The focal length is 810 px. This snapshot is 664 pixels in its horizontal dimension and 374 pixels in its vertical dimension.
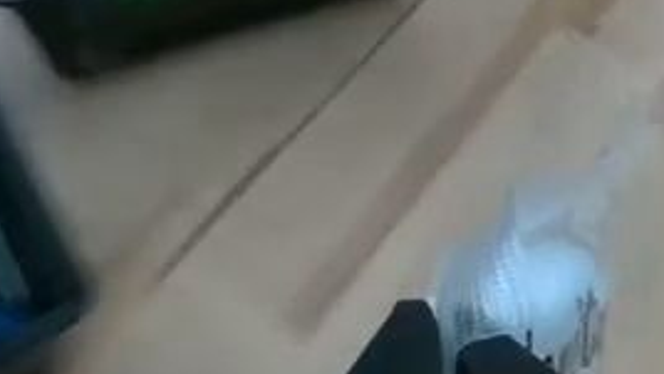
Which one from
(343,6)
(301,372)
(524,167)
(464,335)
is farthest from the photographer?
(343,6)

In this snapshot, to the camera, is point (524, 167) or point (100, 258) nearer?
point (100, 258)

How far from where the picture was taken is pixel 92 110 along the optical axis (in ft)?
0.837

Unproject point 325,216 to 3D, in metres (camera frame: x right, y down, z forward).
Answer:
(-0.002, 0.009, 0.241)

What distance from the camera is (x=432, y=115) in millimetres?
266

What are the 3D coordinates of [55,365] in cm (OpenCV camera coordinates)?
(-7.2, 4.6, 21.0)

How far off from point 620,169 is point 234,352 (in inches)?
5.46

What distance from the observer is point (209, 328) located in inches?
8.62

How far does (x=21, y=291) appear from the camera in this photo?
21.6 cm

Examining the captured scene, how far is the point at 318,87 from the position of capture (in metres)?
0.269

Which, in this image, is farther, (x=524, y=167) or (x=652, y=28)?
(x=652, y=28)

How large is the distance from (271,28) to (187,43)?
0.029m

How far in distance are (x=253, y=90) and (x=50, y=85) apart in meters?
0.064

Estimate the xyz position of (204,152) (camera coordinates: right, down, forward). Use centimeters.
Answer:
(-3.9, -1.1, 25.0)

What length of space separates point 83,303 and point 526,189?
0.475ft

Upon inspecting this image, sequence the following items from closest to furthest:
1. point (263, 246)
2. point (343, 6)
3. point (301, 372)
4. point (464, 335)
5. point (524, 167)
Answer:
point (464, 335), point (301, 372), point (263, 246), point (524, 167), point (343, 6)

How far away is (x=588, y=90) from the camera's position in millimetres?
279

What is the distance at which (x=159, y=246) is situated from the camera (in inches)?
9.11

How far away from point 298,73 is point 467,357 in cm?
19.4

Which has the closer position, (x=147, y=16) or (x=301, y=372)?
(x=301, y=372)

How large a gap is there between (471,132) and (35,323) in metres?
0.153

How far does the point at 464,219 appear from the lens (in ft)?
0.804

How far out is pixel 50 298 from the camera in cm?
18.5
